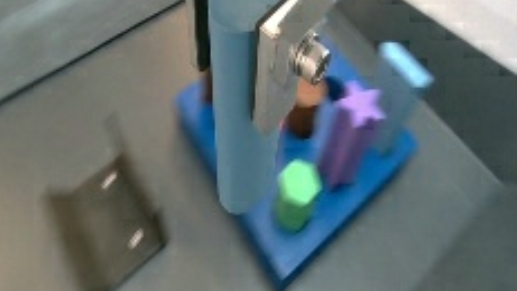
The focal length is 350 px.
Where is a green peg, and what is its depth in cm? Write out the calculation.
Pixel: (298, 195)
Endpoints: (278, 192), (315, 199)
Size in pixels = sqrt((315 - 278)^2 + (199 - 192)^2) = 38 px
Real size ≈ 3.8 cm
Distance from the camera = focal length * real size / size in pixels = 350 * 3.8 / 38 = 35.0 cm
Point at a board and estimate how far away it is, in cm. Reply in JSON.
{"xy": [303, 238], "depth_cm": 39.2}
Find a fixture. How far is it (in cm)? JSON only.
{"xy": [108, 220], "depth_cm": 44.3}
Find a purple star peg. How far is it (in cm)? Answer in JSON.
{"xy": [354, 115], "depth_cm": 33.7}
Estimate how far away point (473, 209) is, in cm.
46.1
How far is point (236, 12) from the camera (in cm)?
12.2
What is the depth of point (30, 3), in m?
0.527
